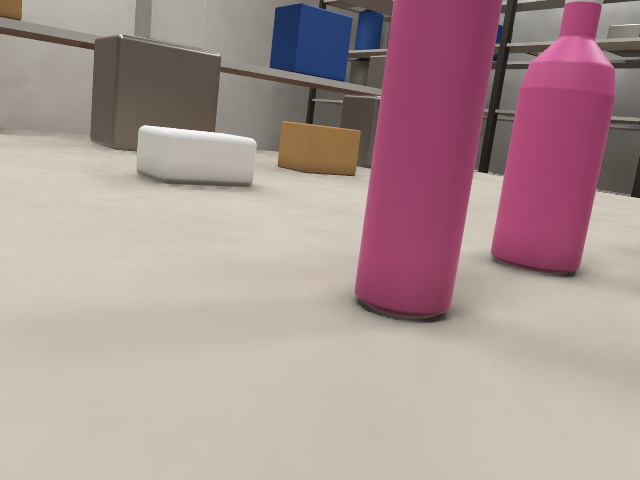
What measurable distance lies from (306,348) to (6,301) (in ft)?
0.59

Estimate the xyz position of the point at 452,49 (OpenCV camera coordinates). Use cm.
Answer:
(8.4, -12.0, 36.9)

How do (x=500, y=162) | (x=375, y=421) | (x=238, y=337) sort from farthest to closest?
(x=500, y=162) > (x=238, y=337) > (x=375, y=421)

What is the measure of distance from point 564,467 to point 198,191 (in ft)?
2.56

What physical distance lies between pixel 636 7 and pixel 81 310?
5.12m

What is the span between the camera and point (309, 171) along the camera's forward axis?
1573mm

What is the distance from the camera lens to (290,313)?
0.39 metres

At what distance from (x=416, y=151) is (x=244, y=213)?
0.43 m

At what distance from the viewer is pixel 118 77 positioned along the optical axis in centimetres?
152.6

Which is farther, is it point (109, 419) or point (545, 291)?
point (545, 291)

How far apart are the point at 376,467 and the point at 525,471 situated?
61 millimetres

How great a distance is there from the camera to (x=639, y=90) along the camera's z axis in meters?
4.41

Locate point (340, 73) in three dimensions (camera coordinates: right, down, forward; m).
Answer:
(0.097, -0.787, 2.767)

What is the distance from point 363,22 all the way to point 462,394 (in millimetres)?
5059

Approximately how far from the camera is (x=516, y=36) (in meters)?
5.23

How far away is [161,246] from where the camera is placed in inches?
21.04

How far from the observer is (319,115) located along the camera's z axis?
247.16 inches

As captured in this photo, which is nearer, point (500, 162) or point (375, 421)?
point (375, 421)

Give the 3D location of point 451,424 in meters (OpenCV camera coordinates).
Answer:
(0.059, 0.083, 0.263)

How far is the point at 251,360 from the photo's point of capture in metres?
0.31

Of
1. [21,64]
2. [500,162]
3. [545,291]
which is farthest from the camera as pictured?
[500,162]

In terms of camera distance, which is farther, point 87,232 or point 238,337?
point 87,232

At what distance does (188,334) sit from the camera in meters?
0.33
